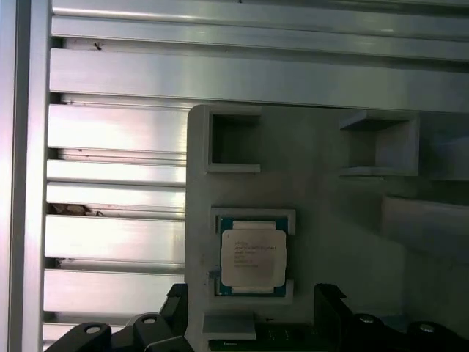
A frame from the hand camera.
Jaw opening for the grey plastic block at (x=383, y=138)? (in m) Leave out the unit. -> 0.046
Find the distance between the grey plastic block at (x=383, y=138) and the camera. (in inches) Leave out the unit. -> 7.6
